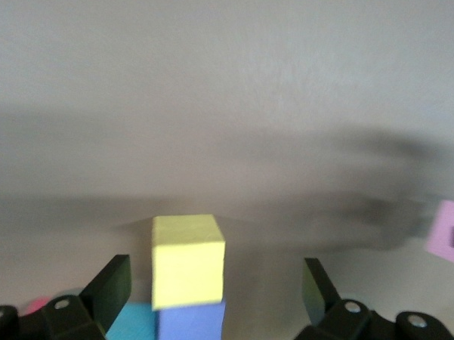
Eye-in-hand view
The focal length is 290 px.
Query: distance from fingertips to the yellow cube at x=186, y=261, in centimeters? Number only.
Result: 8.3
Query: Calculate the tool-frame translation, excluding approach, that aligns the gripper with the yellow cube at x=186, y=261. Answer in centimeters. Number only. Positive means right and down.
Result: (-3.0, 2.5)
